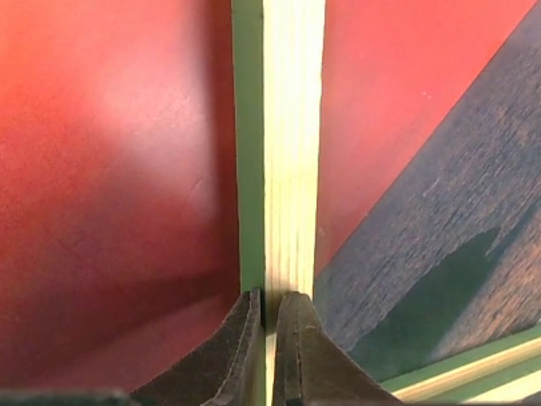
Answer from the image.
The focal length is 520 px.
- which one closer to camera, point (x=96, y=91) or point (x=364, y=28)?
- point (x=96, y=91)
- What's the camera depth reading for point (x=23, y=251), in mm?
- 131 mm
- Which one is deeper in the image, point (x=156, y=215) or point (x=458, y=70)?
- point (x=458, y=70)
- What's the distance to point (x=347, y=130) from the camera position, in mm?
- 159 mm
